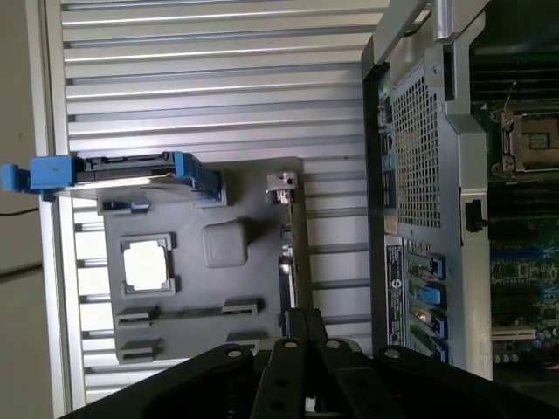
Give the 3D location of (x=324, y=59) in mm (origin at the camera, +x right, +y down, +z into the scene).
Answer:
(48, -166, 373)

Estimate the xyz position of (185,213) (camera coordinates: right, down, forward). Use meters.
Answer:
(-0.100, 0.000, 0.367)

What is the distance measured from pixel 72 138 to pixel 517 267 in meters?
0.496

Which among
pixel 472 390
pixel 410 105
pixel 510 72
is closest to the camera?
pixel 472 390

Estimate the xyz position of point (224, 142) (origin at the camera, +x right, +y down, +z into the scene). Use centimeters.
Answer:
(-6.1, -7.6, 37.4)

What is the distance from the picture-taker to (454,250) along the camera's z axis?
21.6 centimetres

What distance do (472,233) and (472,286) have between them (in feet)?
0.106

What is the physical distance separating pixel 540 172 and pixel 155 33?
43.4cm

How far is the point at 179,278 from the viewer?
0.369 meters

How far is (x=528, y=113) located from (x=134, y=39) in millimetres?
426

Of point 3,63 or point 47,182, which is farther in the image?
point 3,63

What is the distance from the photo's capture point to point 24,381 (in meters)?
1.240

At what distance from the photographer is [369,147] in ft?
1.164

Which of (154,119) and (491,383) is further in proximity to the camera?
(154,119)

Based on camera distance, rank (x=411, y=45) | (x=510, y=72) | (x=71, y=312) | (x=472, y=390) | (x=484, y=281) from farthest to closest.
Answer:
(x=71, y=312) → (x=510, y=72) → (x=411, y=45) → (x=484, y=281) → (x=472, y=390)

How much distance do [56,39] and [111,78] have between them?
0.236ft

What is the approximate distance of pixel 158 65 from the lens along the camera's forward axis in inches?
14.68

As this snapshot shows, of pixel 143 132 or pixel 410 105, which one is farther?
pixel 143 132

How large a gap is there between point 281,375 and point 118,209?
0.289m

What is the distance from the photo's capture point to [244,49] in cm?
37.3

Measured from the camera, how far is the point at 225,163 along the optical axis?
0.370m

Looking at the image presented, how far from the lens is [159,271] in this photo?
35.5cm

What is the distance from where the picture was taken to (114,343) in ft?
1.235
